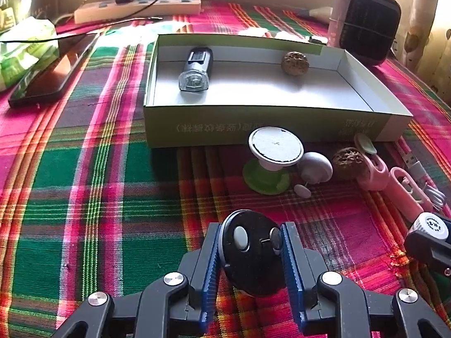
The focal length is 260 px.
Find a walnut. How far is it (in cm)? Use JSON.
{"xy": [294, 63], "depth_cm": 26.8}
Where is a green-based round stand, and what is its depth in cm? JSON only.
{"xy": [272, 152], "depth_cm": 14.8}
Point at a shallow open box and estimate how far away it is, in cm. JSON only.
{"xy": [375, 95], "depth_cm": 26.2}
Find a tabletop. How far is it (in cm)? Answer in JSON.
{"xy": [65, 215], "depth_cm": 12.6}
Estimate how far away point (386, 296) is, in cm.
6.9
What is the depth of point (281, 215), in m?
0.157
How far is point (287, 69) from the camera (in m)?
0.273
